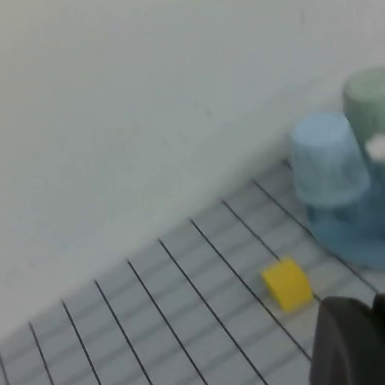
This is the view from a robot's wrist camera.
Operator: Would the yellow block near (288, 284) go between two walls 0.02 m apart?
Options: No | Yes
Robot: No
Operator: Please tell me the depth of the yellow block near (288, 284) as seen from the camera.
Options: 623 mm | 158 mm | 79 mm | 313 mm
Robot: 623 mm
